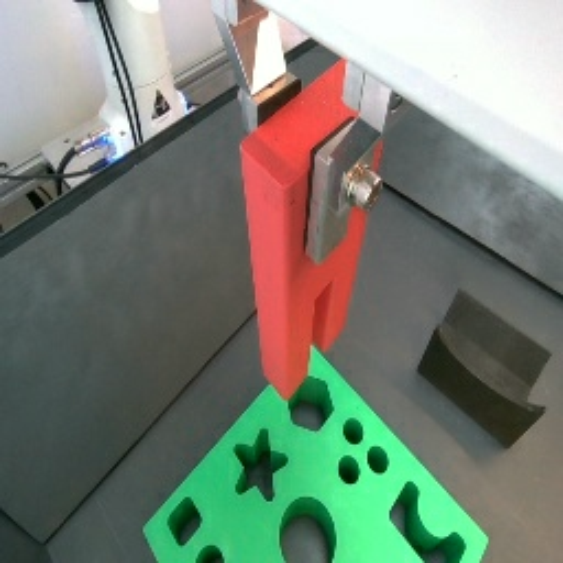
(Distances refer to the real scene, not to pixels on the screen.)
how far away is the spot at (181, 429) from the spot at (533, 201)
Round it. Around 57 cm.
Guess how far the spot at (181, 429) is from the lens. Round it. Around 42 cm.
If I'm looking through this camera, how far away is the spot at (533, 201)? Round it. Around 53 cm.
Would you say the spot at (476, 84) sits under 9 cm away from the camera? Yes.
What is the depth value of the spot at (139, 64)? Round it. Around 53 cm.
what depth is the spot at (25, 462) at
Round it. Around 35 cm.
